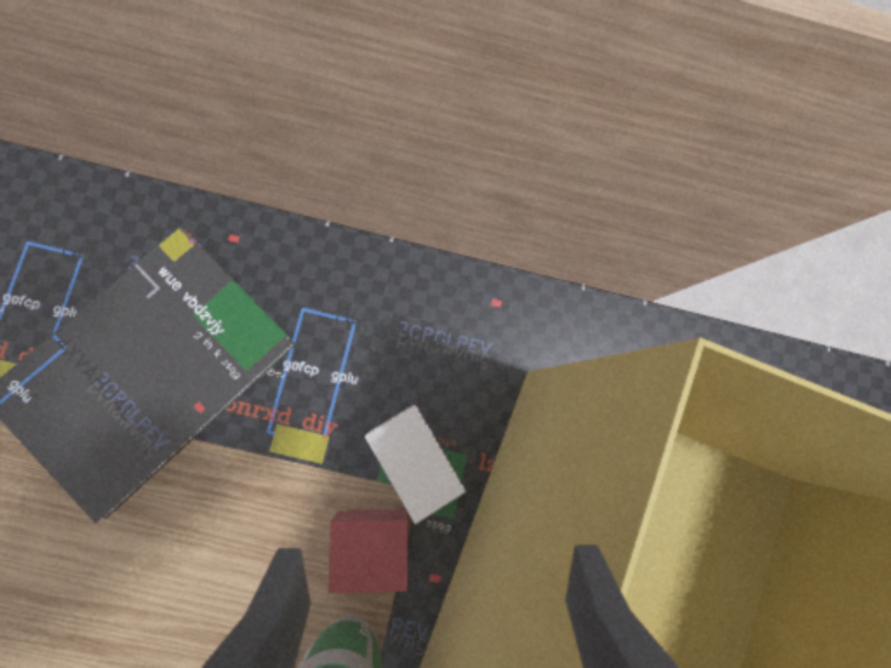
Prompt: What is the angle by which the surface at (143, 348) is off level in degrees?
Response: 0

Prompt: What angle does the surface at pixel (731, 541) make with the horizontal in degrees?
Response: 0

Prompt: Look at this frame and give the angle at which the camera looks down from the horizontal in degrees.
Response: 82

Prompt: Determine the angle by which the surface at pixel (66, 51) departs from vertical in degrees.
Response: 0

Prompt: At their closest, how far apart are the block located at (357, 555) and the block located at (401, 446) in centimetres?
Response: 0.5

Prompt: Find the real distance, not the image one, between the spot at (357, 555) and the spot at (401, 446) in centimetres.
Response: 7.9

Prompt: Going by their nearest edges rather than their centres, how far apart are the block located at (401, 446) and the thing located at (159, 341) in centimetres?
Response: 8.7

